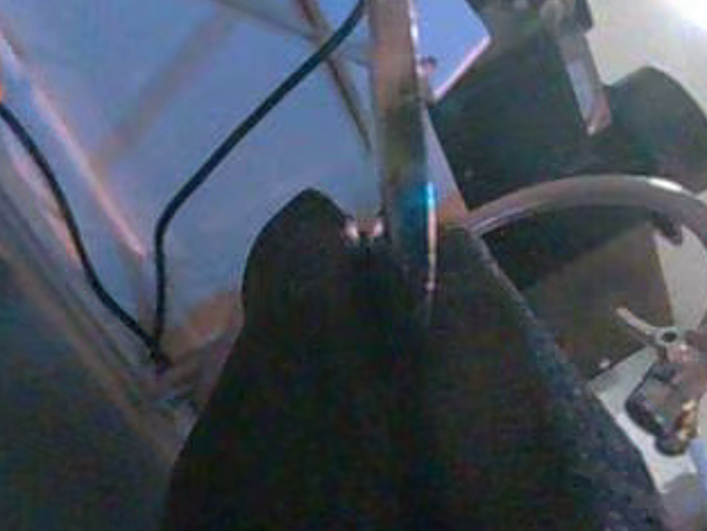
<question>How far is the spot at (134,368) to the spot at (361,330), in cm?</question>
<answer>The Euclidean distance from the spot at (134,368) to the spot at (361,330) measures 48.8 cm.</answer>
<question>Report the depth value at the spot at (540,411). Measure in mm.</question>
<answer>Measured from the camera, the spot at (540,411) is 67 mm away.</answer>
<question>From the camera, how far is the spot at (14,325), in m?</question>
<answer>In this image, the depth of the spot at (14,325) is roughly 0.451 m.</answer>
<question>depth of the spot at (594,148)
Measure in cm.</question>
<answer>The distance from the camera to the spot at (594,148) is 73.8 cm.</answer>
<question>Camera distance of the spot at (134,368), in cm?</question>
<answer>Looking through the camera, the spot at (134,368) is about 54.2 cm away.</answer>
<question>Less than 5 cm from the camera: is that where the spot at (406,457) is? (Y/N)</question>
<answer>N</answer>
